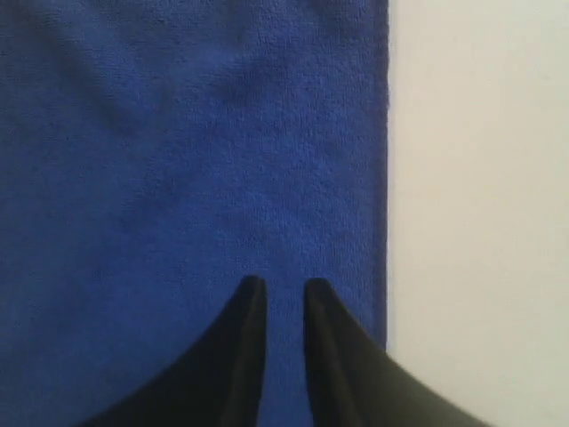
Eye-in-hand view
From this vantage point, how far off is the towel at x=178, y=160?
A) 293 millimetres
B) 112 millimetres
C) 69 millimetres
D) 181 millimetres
D
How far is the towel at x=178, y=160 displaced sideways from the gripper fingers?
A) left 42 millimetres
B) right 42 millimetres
A
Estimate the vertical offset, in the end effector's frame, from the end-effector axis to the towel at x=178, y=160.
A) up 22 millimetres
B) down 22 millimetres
A
